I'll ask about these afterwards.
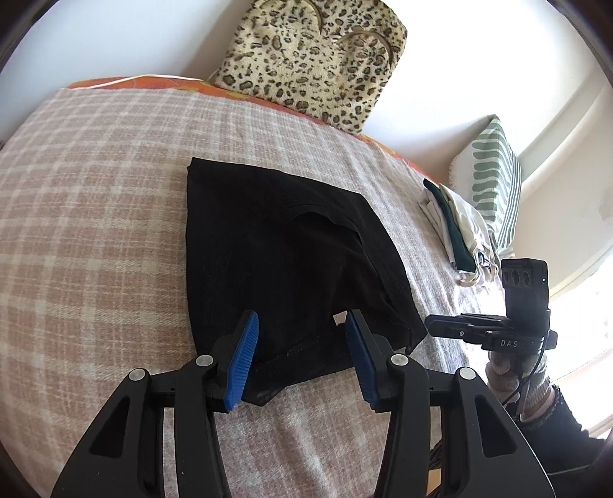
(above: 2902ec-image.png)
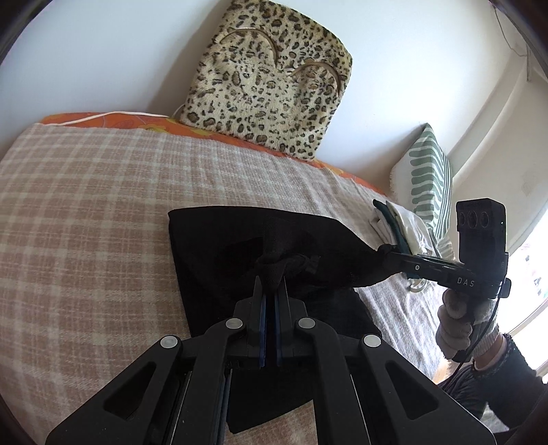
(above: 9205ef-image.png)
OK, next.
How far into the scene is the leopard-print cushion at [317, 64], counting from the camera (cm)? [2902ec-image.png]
38
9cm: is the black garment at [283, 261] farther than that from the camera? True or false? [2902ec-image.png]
True
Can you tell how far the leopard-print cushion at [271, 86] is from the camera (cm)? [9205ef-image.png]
40
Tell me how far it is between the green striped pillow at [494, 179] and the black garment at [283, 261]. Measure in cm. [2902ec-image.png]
93
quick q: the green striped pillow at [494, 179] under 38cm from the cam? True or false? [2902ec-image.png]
False
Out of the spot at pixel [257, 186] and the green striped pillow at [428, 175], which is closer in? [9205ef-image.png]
spot at pixel [257, 186]
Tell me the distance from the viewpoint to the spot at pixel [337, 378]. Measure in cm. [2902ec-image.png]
17
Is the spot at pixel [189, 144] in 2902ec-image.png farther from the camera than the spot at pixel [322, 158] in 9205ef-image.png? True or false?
False
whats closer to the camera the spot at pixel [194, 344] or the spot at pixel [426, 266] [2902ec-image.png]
spot at pixel [194, 344]
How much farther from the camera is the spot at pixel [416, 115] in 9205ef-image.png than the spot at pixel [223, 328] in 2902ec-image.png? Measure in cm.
51
